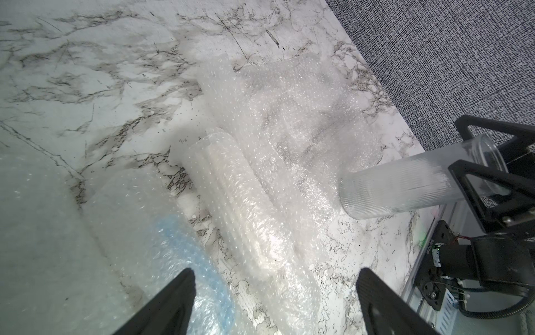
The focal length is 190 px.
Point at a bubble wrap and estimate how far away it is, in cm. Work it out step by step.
Pixel: (249, 221)
Edges: (231, 250), (284, 220)
Size in the image = sqrt((284 - 231)^2 + (250 - 220)^2) = 61 px
Physical size ≈ 6.9 cm
Depth = focal length * physical size / size in the image = 190 * 6.9 / 61 = 21.5 cm
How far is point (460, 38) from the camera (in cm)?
45.3
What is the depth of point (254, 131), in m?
0.321
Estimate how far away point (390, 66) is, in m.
0.575
